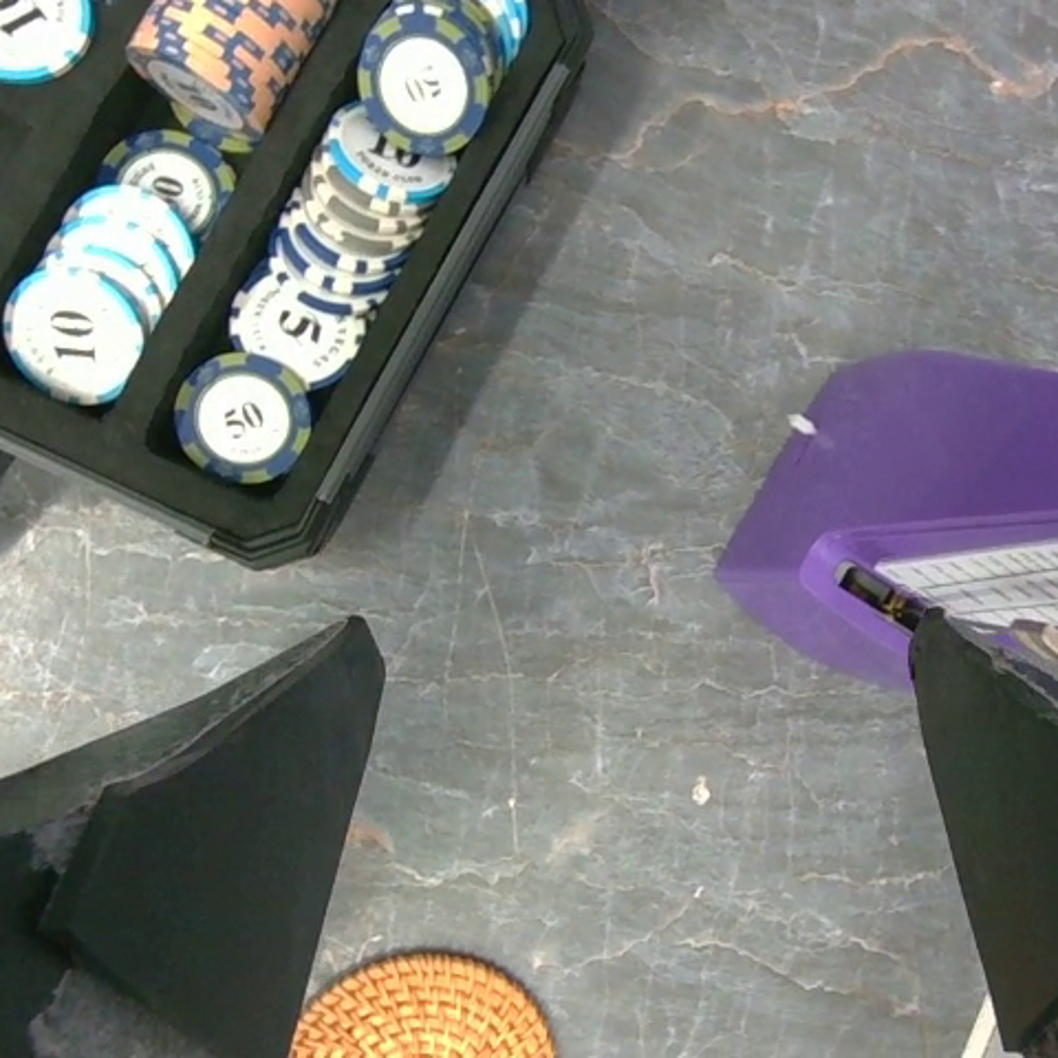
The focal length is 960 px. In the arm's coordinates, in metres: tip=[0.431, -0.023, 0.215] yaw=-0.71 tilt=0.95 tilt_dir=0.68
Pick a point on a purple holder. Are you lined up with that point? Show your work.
Purple holder: at (1048, 483)
Where the gripper would land if it went straight down: (518, 598)
Error right in the picture ≈ 0.109 m
Error up in the picture ≈ 0.030 m
Picture right, in the arm's axes = (cos(yaw), sin(yaw)) = (cos(-0.71), sin(-0.71)) = (0.758, -0.652)
Picture up, in the arm's axes = (-sin(yaw), cos(yaw)) = (0.652, 0.758)
Move = error right × picture right + error up × picture up = 0.109 × (0.758, -0.652) + 0.030 × (0.652, 0.758) = (0.102, -0.048) m
New position = tip + move = (0.431, -0.023) + (0.102, -0.048) = (0.533, -0.071) m
Length of the move = √(0.102² + (-0.048)²) = 0.113 m
Lined up (within 0.02 m)? 0.113 ≥ 0.02, so no
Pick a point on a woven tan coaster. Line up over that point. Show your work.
Woven tan coaster: at (426, 1008)
Where the gripper would land if it went straight down: (518, 598)
Error right in the picture ≈ -0.033 m
Error up in the picture ≈ -0.144 m
Picture right, in the arm's axes = (cos(yaw), sin(yaw)) = (cos(-0.71), sin(-0.71)) = (0.758, -0.652)
Picture up, in the arm's axes = (-sin(yaw), cos(yaw)) = (0.652, 0.758)
Move = error right × picture right + error up × picture up = -0.033 × (0.758, -0.652) + (-0.144) × (0.652, 0.758) = (-0.119, -0.088) m
New position = tip + move = (0.431, -0.023) + (-0.119, -0.088) = (0.312, -0.111) m
Length of the move = √((-0.119)² + (-0.088)²) = 0.148 m
Lined up already (within 0.02 m)? 0.148 ≥ 0.02, so no
